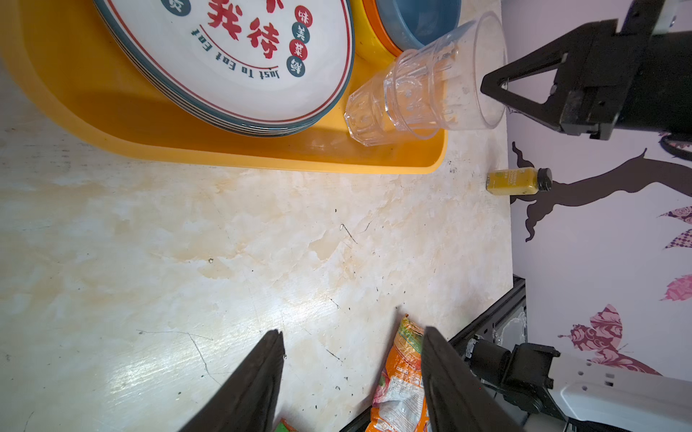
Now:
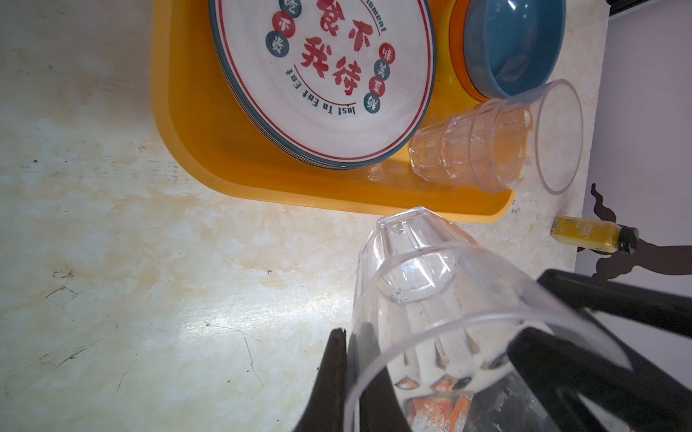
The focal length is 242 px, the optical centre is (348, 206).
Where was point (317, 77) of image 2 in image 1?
[229, 38]
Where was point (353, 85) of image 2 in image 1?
[272, 48]
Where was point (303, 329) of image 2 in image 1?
[261, 316]
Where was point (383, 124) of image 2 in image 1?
[310, 87]
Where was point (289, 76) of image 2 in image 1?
[196, 37]
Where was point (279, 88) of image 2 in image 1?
[186, 49]
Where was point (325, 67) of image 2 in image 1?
[238, 28]
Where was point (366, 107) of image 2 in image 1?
[290, 71]
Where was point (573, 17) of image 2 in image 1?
out of view
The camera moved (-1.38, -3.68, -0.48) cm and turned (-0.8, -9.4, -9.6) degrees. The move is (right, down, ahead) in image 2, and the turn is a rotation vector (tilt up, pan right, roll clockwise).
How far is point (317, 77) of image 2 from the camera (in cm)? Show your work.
Match in image 1: (229, 38)
Lens distortion: small, but non-square pixels can throw off triangulation
Estimated depth ≈ 21.1 cm
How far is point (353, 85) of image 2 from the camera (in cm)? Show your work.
Match in image 1: (272, 48)
Lens distortion: small, but non-square pixels can throw off triangulation
Estimated depth ≈ 22.7 cm
